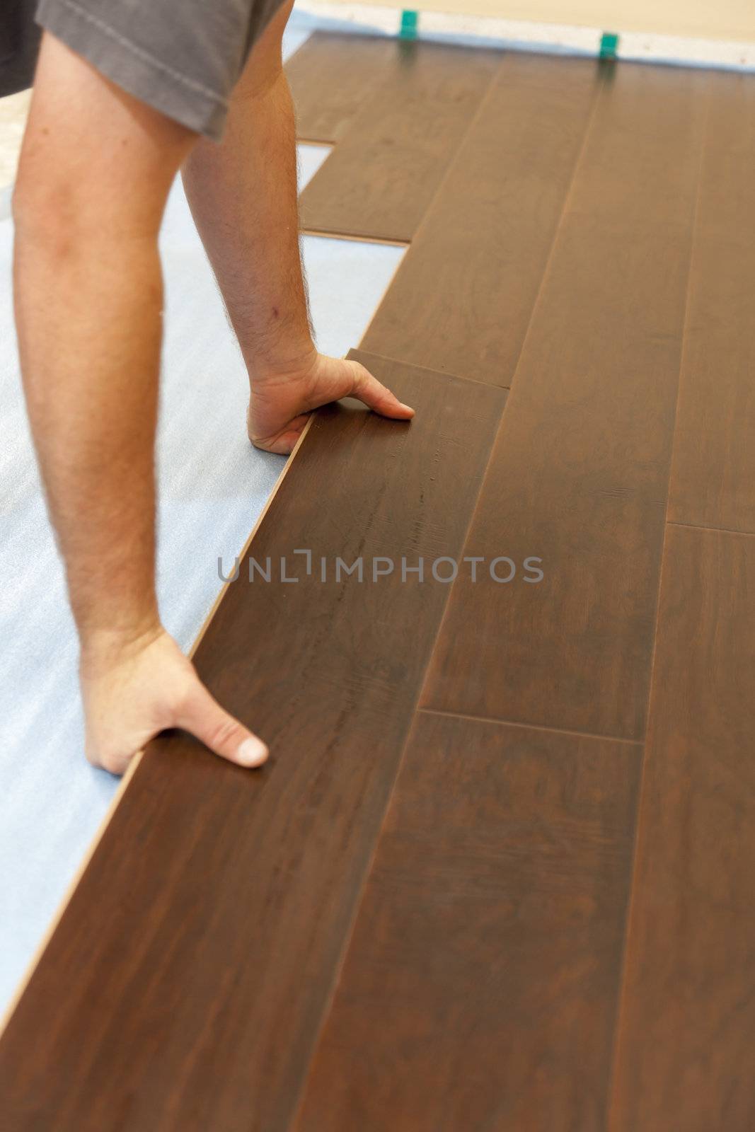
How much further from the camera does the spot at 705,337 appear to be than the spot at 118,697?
roughly 0.51 m
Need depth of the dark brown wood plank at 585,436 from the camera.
roughly 1.57 m
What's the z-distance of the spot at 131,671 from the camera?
roughly 1.24 m
